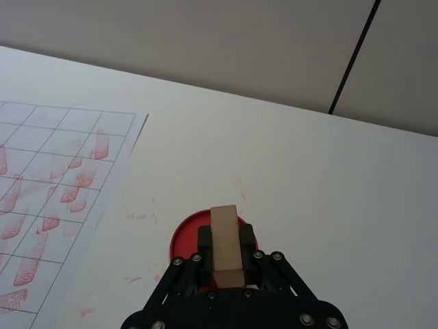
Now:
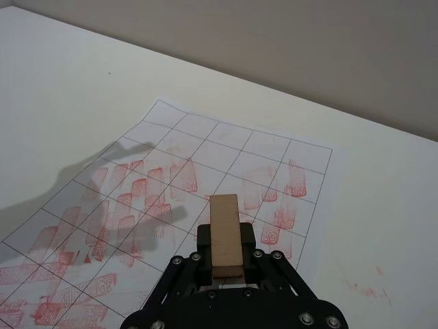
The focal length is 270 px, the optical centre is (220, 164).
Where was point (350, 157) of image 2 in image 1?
[151, 117]
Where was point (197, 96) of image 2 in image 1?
[16, 85]
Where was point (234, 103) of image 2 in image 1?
[54, 87]
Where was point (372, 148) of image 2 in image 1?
[171, 107]
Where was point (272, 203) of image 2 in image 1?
[76, 168]
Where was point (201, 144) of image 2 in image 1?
[16, 130]
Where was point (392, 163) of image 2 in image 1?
[185, 116]
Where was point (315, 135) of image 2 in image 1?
[125, 104]
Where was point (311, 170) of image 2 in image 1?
[115, 134]
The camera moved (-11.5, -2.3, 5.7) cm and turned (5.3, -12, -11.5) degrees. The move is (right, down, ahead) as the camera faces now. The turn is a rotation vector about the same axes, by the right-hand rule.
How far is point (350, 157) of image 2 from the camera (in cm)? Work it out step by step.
Same point in image 1: (151, 117)
Lens distortion: small
Without the rotation = (151, 117) rotated by (-5.3, 12, 11.5) degrees = (217, 137)
Disparity in x = 217 - 350 = -133 px
Pixels from centre = 217 - 220 = -3 px
Depth = (focal length × move right - pixels from centre × move ahead) / disparity = (270 × (-11.5) - (-3) × 5.7) / (-133) = (-3105 - (-17.1)) / (-133) = -3087.9 / (-133) = 23.2 cm
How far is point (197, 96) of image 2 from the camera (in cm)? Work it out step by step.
Same point in image 1: (16, 85)
Lens distortion: small
Without the rotation = (16, 85) rotated by (-5.3, 12, 11.5) degrees = (111, 90)
Disparity in x = 111 - 197 = -86 px
Pixels from centre = 111 - 220 = -109 px
Depth = (focal length × move right - pixels from centre × move ahead) / disparity = (270 × (-11.5) - (-109) × 5.7) / (-86) = (-3105 - (-621.3)) / (-86) = -2483.7 / (-86) = 28.9 cm
